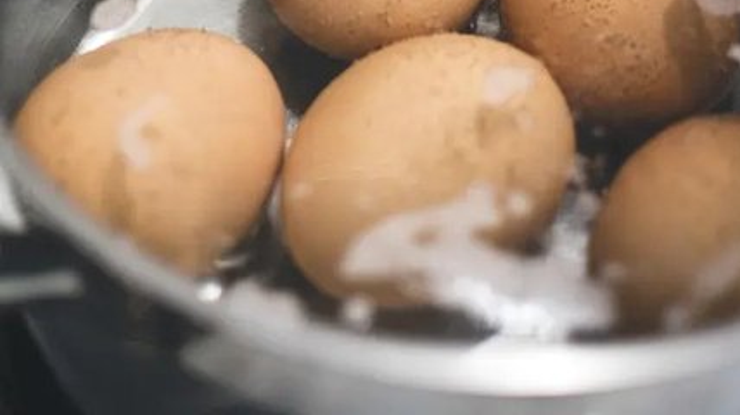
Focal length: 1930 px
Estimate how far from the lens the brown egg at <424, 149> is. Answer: around 333 millimeters
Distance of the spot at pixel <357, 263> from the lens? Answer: around 333 millimeters
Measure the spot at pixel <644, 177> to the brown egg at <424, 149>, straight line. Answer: around 41 millimeters
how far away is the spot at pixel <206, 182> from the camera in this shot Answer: around 337 millimeters
